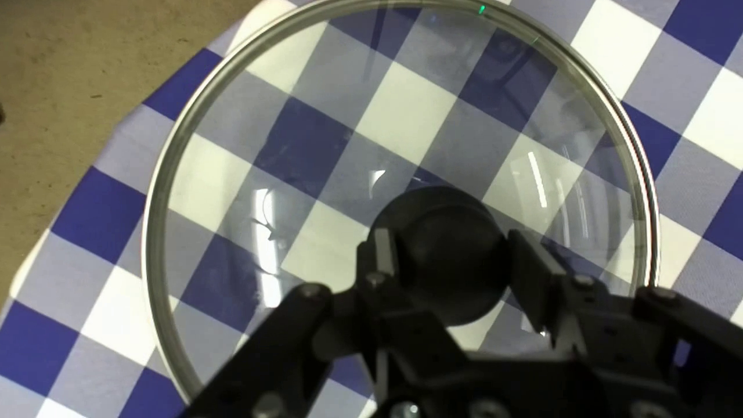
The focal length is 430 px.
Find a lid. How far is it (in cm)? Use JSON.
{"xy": [302, 145], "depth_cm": 23.4}
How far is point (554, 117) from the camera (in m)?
0.232
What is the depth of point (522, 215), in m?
0.239
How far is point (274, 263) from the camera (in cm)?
23.9
